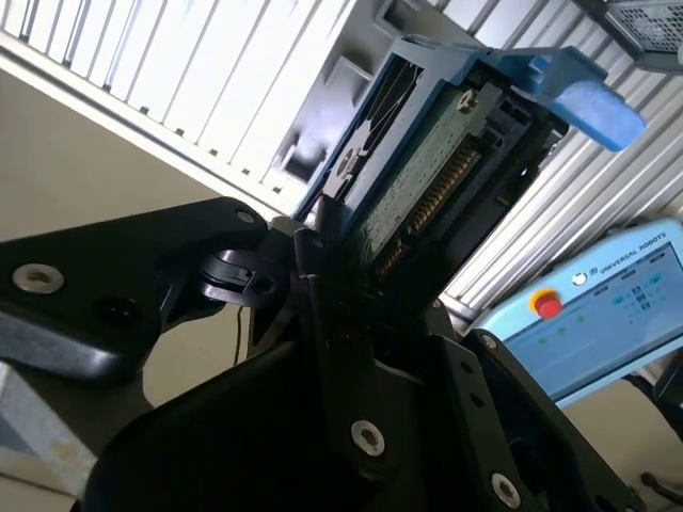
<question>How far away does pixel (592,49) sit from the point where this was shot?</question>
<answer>That's 417mm.</answer>
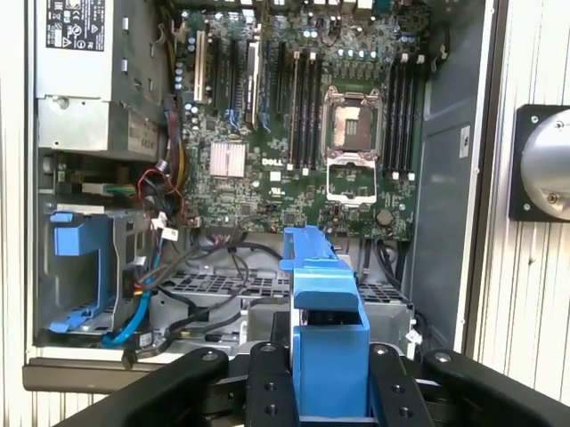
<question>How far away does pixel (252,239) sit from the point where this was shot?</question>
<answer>That's 472mm.</answer>
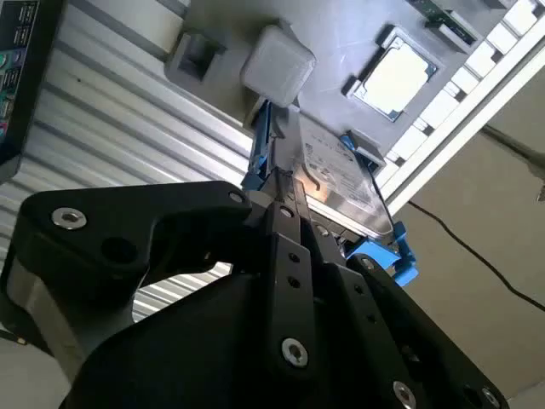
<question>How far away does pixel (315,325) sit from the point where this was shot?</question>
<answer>That's 72mm.</answer>
